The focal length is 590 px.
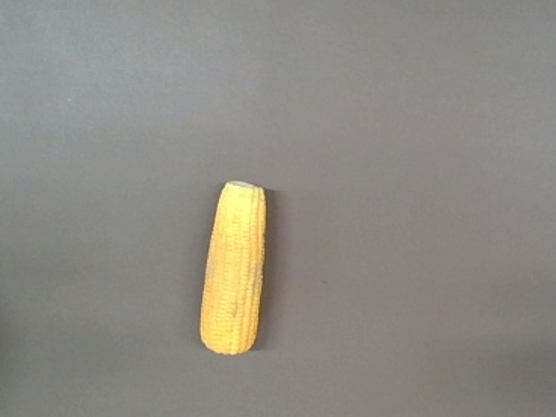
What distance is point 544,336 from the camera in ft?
1.718

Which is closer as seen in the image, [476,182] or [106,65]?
[476,182]

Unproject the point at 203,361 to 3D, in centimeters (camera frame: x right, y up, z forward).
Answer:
(-7.1, -14.9, 58.0)

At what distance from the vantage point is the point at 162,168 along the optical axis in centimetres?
56.3

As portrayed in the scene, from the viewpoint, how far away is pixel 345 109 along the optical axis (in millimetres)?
529

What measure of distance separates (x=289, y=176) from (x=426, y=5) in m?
0.196

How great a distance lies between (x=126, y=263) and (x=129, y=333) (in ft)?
0.226

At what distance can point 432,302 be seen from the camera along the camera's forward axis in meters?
0.537

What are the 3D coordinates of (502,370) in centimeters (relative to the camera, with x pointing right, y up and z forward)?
(21.5, -15.6, 53.4)

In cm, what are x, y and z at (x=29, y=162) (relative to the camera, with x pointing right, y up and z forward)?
(-22.9, 4.2, 58.2)

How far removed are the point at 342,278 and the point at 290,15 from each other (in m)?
0.243

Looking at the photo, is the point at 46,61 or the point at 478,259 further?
the point at 46,61

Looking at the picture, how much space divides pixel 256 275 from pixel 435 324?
0.176 m

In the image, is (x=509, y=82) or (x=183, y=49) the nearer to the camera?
(x=509, y=82)

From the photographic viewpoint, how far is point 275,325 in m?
0.564

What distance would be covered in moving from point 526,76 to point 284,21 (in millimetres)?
221

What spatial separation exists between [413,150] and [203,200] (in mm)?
200

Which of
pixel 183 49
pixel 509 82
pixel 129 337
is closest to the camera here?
pixel 509 82

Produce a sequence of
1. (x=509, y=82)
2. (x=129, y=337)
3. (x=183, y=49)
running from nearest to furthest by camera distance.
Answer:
1. (x=509, y=82)
2. (x=183, y=49)
3. (x=129, y=337)

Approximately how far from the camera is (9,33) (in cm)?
57.0

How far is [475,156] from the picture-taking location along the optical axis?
515 millimetres

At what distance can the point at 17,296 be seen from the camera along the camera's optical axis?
0.601 m

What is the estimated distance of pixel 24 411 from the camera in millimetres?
615
